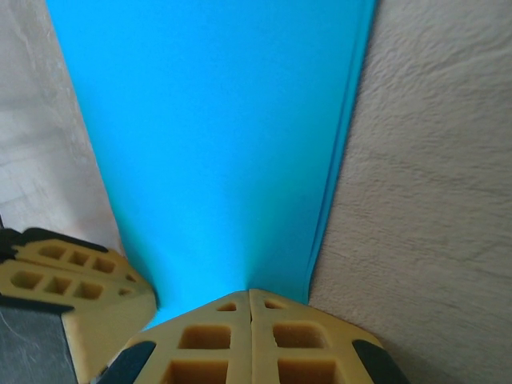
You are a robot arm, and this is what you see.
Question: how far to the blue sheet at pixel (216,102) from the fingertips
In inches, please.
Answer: 2.3 in

